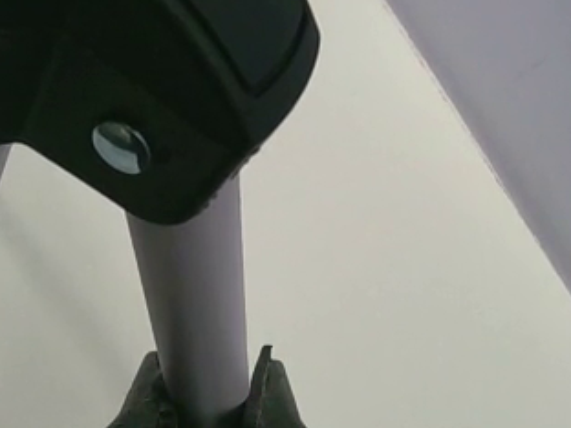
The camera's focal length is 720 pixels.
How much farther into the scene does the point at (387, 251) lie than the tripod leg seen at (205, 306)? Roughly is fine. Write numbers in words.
fourteen inches
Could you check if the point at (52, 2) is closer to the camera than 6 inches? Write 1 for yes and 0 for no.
1
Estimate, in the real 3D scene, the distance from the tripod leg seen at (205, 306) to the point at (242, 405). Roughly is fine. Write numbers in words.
one inch
